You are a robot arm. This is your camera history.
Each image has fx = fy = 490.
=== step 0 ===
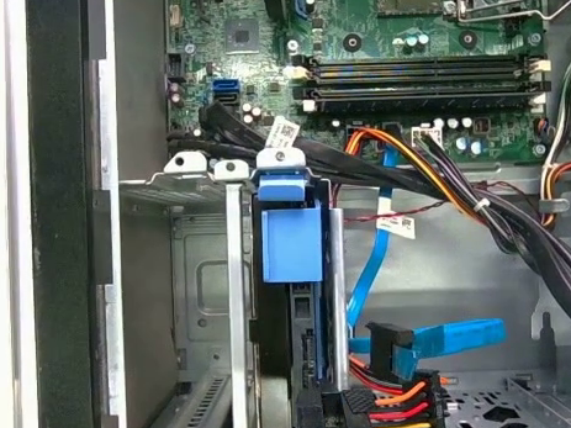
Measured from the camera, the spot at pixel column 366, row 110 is 12.1 inches away.
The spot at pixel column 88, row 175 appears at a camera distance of 6.4 inches.
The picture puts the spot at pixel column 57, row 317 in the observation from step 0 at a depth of 6.3 inches.
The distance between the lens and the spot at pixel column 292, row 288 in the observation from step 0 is 7.1 inches.
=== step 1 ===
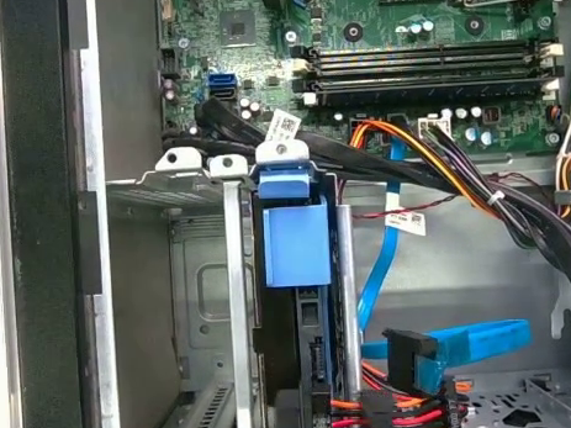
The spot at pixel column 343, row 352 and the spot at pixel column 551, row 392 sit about 7.9 inches from each other.
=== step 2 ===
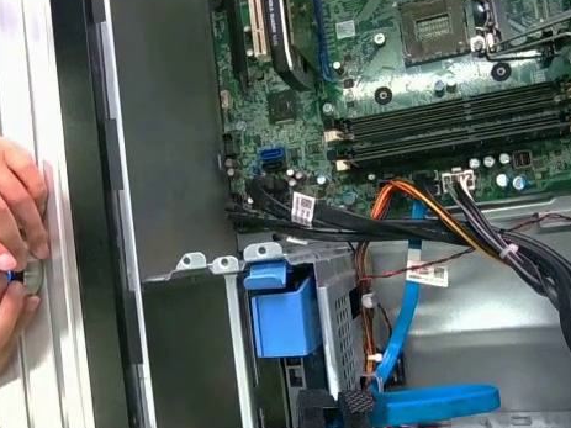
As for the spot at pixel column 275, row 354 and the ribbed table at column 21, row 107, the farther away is the ribbed table at column 21, row 107.
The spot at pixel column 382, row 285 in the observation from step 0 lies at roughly 13.0 inches from the camera.
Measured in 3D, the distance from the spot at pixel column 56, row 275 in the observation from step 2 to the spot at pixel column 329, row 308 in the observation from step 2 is 12.8 inches.
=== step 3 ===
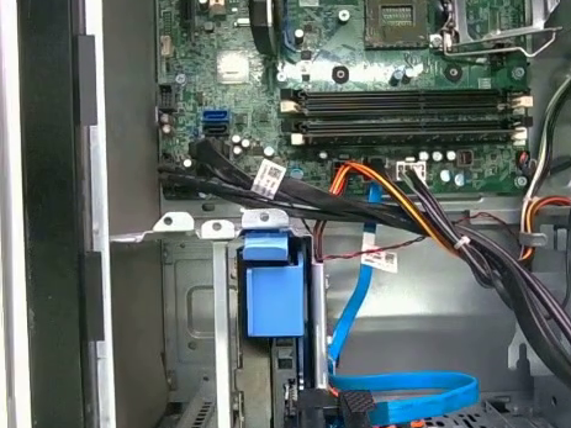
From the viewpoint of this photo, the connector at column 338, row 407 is 6.0 inches away.
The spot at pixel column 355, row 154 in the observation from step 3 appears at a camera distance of 12.5 inches.
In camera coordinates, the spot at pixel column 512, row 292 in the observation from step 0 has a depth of 12.8 inches.
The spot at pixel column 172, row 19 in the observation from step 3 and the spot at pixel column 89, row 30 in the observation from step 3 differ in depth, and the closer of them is the spot at pixel column 89, row 30 in the observation from step 3.
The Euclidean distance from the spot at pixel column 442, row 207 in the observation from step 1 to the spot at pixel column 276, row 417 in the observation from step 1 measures 8.1 inches.
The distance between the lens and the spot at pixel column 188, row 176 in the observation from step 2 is 11.6 inches.
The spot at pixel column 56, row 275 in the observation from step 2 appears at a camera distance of 17.4 inches.
